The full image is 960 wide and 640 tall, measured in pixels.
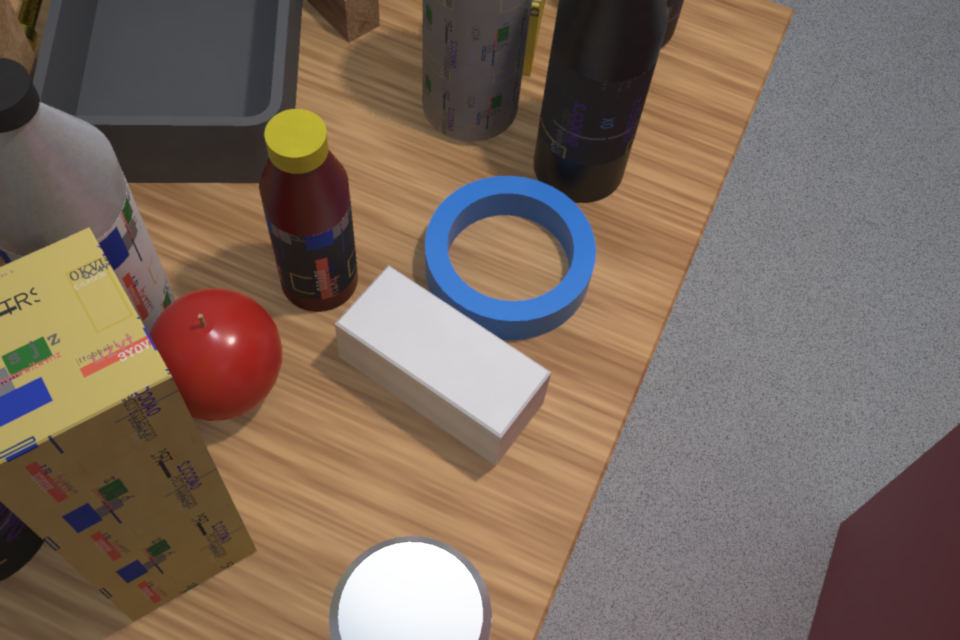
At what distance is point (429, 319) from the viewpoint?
0.569m

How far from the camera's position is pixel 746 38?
74.1 cm

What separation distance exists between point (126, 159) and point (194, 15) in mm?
144

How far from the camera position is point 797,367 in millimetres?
1547

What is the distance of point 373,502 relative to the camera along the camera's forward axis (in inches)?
22.19

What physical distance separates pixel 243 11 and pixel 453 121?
18.4 centimetres

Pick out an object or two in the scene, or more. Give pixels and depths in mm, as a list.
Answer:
- bottle [308, 213]: 530 mm
- box [104, 435]: 363 mm

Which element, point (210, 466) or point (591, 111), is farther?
point (591, 111)

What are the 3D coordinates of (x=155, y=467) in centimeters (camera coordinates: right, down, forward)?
(-12.7, 5.8, 40.5)

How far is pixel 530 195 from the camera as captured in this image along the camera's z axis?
0.637 metres

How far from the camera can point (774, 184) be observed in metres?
1.707

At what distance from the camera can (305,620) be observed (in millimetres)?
532

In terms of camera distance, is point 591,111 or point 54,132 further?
point 591,111

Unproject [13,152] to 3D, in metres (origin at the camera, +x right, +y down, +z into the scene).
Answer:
(-0.202, -0.072, 0.448)

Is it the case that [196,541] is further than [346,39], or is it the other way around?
[346,39]

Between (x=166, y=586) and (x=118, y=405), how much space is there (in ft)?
0.634

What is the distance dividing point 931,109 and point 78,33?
5.074 feet

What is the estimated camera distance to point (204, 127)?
609mm
